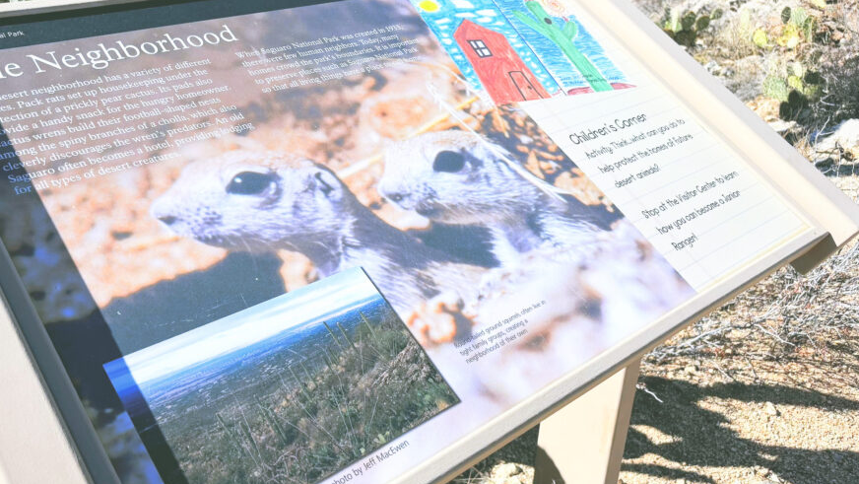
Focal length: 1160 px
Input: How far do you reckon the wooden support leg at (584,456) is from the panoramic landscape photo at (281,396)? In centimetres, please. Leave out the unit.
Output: 89
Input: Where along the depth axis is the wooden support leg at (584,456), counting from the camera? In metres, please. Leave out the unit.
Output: 1.97
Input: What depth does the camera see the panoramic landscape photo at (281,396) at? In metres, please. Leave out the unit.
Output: 1.23
